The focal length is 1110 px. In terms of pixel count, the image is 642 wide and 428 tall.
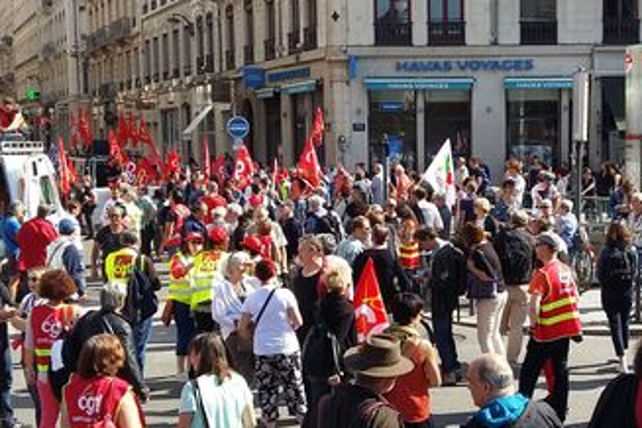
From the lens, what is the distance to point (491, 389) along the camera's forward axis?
4783mm

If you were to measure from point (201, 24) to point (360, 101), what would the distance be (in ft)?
52.1

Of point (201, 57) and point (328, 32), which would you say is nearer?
point (328, 32)

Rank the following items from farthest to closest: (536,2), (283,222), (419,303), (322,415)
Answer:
(536,2) > (283,222) > (419,303) > (322,415)

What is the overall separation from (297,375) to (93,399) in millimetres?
3377

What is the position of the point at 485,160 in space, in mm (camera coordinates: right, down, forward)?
(5067, -1660, 34011)

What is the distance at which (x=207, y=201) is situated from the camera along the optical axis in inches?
650

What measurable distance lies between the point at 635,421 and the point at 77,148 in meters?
39.4

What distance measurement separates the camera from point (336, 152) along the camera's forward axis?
1335 inches

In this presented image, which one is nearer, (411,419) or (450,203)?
(411,419)

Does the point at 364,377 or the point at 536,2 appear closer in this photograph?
the point at 364,377

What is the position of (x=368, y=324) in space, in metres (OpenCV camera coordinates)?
(0.38, 0.89, 8.94)

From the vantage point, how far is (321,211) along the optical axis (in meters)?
15.1

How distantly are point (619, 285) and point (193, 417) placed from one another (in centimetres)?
586

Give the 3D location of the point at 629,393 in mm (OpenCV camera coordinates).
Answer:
(1451, 847, 5156)

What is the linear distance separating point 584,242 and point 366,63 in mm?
18560

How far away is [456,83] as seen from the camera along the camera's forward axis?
3348 centimetres

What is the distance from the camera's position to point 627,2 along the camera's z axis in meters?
33.2

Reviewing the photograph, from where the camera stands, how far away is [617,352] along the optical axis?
11.2 m

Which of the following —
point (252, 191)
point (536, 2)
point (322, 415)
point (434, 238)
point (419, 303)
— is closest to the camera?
point (322, 415)

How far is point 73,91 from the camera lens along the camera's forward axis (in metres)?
80.5

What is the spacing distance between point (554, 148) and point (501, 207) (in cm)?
1841

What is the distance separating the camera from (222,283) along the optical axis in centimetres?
1001
